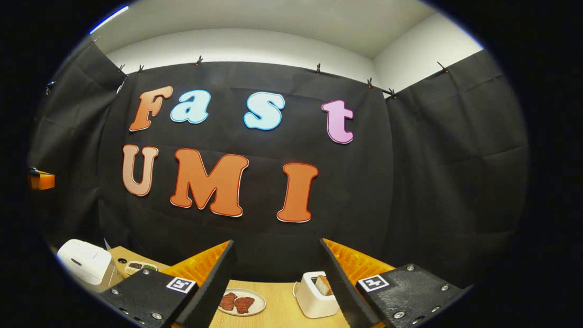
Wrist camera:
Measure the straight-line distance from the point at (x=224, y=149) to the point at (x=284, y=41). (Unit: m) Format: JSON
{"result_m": 1.450}
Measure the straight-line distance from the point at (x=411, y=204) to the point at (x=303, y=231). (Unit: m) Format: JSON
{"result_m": 0.638}
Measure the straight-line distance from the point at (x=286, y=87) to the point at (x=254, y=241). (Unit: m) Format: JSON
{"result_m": 0.955}
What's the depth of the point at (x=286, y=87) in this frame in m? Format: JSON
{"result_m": 0.894}
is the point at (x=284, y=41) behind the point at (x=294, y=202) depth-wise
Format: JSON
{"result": true}
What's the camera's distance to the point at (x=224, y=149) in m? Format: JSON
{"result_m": 0.756}
